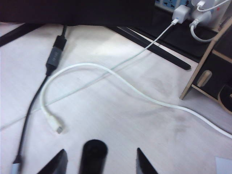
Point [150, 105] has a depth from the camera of 0.266 m.
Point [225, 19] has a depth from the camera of 0.345 m.
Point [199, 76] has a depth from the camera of 0.215 m.
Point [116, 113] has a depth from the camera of 0.259 m.
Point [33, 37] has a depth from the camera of 0.369 m.
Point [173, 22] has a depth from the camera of 0.370 m.
